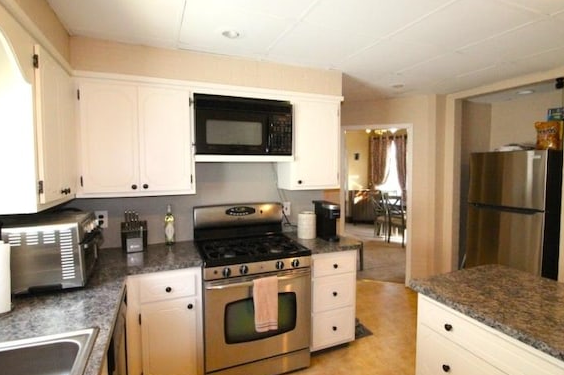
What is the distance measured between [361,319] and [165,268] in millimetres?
2088

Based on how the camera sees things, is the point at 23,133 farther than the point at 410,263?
No

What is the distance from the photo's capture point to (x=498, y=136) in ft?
13.2

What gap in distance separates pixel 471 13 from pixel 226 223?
2.14 m

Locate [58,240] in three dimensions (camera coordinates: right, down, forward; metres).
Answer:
(-1.10, 0.26, 1.54)

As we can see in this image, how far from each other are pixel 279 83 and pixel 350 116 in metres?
1.76

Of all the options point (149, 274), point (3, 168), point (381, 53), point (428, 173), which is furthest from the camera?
point (428, 173)

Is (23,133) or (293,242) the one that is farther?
(293,242)

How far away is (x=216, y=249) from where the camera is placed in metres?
2.29

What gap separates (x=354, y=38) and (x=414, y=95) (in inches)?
77.8

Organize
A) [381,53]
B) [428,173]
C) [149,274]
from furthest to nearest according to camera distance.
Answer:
[428,173], [381,53], [149,274]

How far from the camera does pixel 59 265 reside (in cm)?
155

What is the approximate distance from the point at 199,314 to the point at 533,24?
9.13ft

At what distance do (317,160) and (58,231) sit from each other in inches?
75.0

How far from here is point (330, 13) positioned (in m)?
1.83

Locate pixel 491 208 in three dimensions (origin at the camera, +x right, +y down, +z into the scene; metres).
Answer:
(2.17, 0.22, 3.32)

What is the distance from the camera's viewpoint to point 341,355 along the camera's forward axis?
2.54 m

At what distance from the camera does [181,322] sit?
80.4 inches

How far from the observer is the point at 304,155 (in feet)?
8.84

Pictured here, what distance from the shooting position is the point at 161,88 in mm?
2243

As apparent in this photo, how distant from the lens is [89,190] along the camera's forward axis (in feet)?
6.85

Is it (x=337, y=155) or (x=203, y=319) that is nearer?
(x=203, y=319)

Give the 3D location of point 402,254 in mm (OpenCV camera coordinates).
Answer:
(2079, 1162, 5505)
